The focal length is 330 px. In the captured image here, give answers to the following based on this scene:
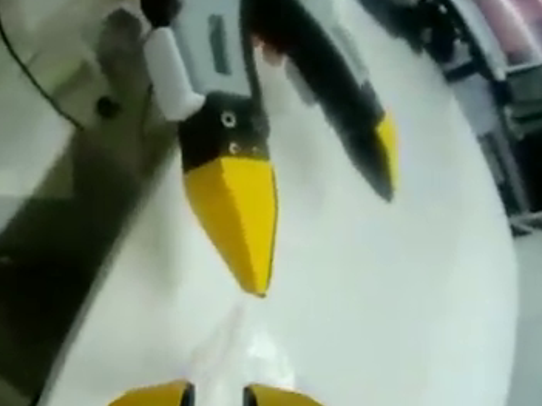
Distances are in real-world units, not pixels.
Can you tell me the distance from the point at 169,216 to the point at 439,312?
332 mm

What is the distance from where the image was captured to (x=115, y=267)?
0.413 feet

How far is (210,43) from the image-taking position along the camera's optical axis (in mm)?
107

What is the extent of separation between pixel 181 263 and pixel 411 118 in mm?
353

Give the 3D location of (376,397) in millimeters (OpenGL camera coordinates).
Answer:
(94, -155, -226)

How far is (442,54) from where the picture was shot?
2303mm

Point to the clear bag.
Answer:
[238, 360]

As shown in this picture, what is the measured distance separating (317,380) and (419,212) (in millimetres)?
222

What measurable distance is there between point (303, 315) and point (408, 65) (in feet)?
1.410

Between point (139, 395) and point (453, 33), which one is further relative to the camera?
point (453, 33)

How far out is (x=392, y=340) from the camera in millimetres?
254

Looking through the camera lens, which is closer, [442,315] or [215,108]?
[215,108]

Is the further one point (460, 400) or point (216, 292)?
point (460, 400)

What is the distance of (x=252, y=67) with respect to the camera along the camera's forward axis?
119mm

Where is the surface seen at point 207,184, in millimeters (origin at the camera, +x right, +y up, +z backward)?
(-21, 6, -106)

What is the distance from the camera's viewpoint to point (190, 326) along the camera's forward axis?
141mm

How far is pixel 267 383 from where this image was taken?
16.2 centimetres

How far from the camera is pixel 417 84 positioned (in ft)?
1.479
